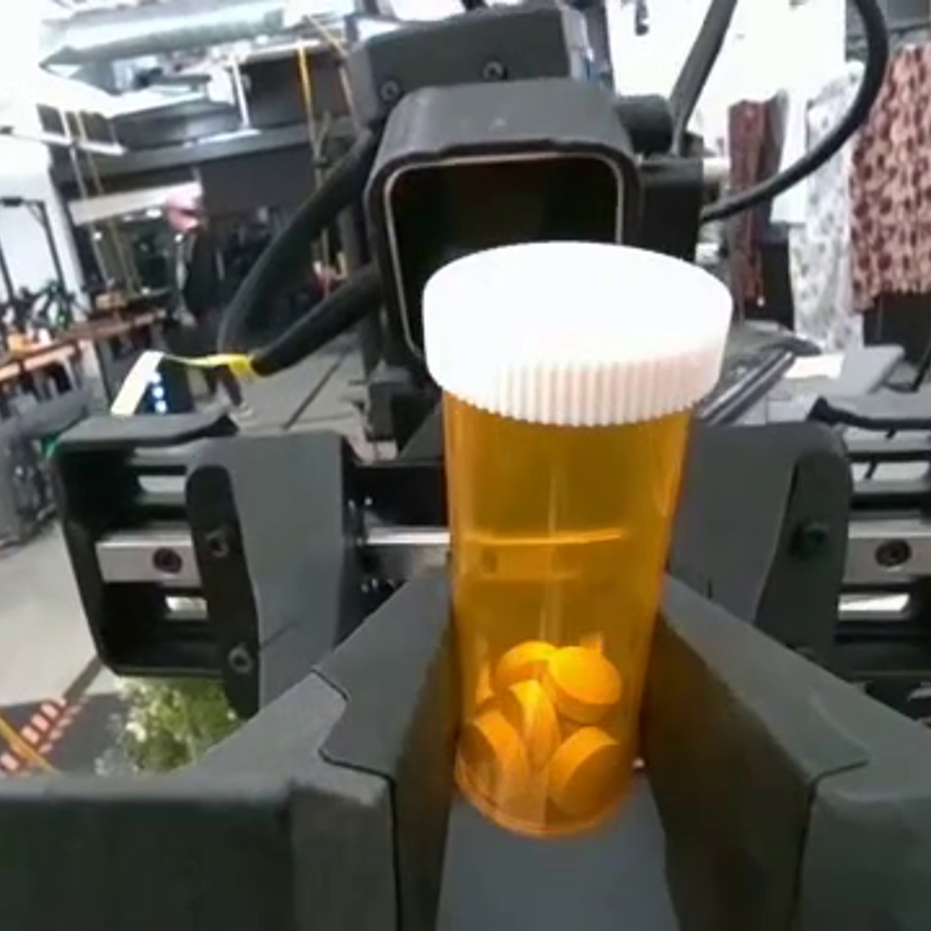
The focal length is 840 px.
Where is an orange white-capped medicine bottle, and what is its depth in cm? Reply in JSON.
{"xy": [577, 327], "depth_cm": 6.5}
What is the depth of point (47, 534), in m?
4.366
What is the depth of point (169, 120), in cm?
550.5
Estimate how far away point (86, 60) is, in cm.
535.8
